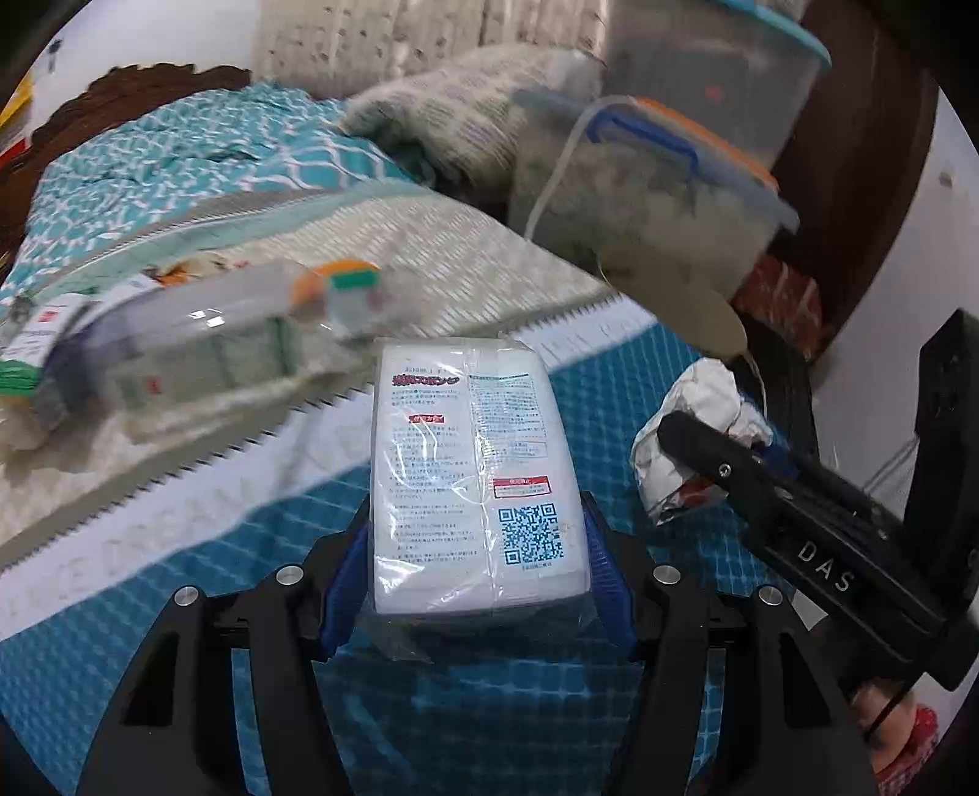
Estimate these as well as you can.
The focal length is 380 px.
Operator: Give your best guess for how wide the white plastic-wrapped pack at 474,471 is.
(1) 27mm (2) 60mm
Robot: (2)
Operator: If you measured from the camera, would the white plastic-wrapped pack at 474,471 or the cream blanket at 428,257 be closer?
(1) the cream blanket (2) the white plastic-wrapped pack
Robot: (2)
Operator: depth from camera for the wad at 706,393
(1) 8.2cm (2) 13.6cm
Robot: (2)
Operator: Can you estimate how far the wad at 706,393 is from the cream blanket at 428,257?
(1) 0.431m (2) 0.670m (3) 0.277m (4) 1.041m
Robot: (3)
